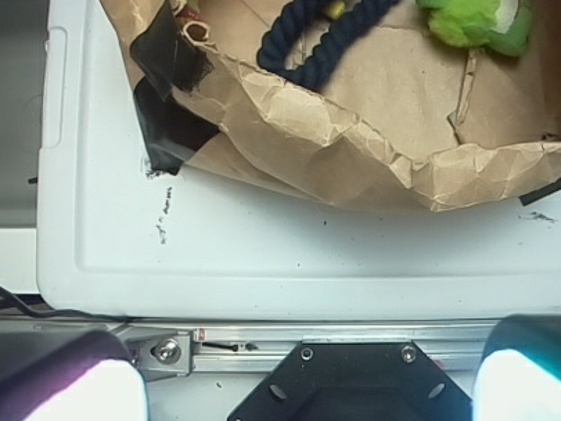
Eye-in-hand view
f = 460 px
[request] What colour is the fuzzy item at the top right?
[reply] The fuzzy item is bright green.
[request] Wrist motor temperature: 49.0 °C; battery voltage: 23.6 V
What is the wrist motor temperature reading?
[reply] 49.0 °C
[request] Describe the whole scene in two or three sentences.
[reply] A crumpled brown paper lining or bag with black tape on it sits on a white plastic surface, holding a dark blue rope and a fuzzy bright green item. Below the white surface there is a metal rail with a black bracket. Two rounded parts, probably the gripper's fingers, show at the bottom corners.
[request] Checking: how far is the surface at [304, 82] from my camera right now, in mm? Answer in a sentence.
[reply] Measured from the camera, the surface at [304, 82] is 283 mm away.
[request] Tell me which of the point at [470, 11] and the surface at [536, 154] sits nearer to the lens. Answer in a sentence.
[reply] Checking the point at [470, 11] against the surface at [536, 154], the one with less depth is the surface at [536, 154].
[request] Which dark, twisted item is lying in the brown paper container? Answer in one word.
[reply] Rope
